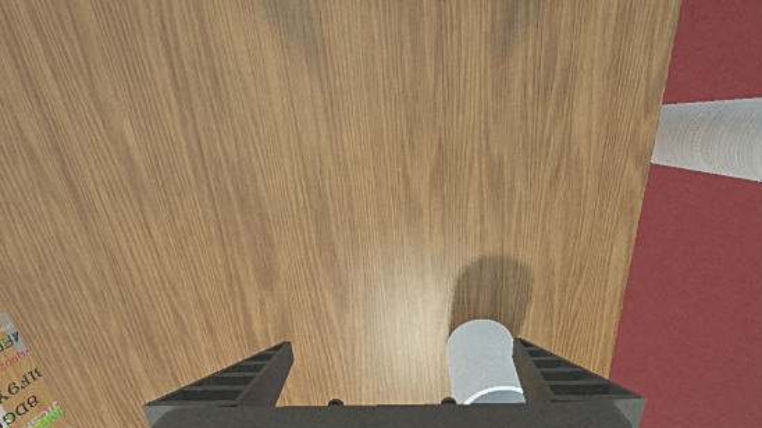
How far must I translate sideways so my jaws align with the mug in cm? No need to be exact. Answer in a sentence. In the left-right direction, the mug is displaced from the claw by 6 cm to the right.
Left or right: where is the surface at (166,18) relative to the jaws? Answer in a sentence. In the photo, the surface at (166,18) is found to the left of the gripper.
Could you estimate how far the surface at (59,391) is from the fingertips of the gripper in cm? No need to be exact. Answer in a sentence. Measured from the fingertips, the surface at (59,391) is 41 cm away.
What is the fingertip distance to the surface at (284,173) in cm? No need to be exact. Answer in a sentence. The separation between the fingertips and the surface at (284,173) measures 18 cm.
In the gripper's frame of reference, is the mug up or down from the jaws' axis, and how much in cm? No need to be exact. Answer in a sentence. The end-effector-frame vertical offset from the gripper line to the mug comes out to 8 cm down.
